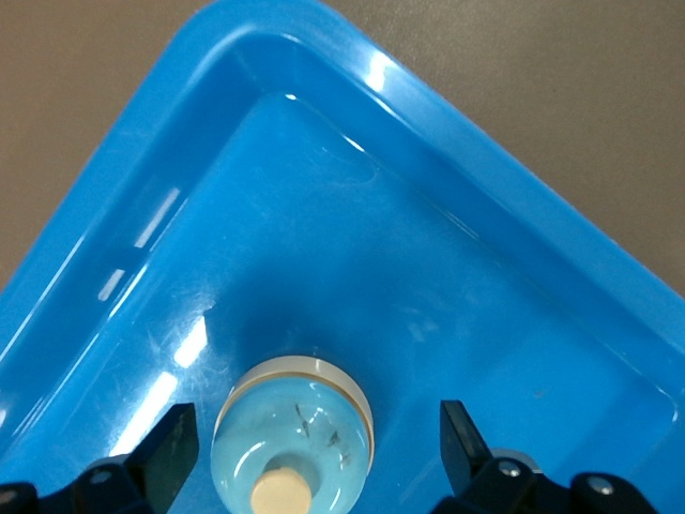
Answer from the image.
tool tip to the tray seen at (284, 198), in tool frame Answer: left: 1.3 centimetres, then up: 8.3 centimetres, then forward: 1.1 centimetres
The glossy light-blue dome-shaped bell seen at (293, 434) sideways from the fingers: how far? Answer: left: 0.7 centimetres
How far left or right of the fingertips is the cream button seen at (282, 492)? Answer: left: 1.0 centimetres
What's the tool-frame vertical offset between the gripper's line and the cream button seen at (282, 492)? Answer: down: 1.3 centimetres
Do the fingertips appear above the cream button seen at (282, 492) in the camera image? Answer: yes
